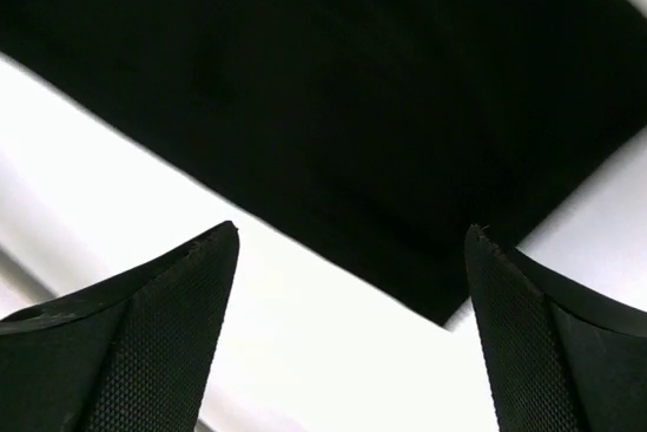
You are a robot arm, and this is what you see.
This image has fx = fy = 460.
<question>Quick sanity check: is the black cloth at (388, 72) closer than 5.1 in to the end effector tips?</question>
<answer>yes</answer>
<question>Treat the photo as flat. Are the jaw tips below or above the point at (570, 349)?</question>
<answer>above</answer>
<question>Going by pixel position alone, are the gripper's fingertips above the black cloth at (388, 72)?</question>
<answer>no</answer>
